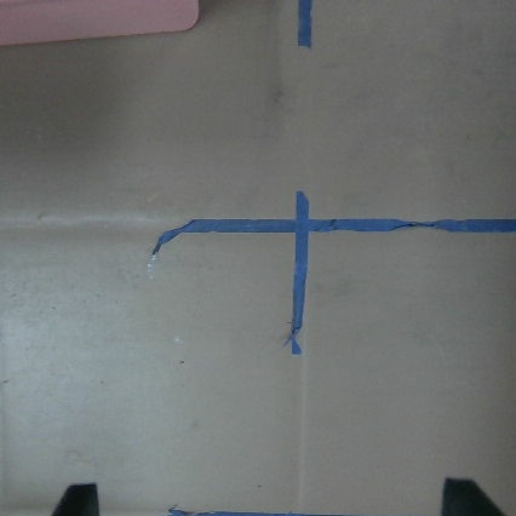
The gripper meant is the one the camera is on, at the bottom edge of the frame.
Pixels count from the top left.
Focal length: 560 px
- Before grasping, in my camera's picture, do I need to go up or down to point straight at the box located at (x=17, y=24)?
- up
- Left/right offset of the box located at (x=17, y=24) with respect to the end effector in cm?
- left: 15.5 cm
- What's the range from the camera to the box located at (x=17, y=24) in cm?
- 38.0 cm
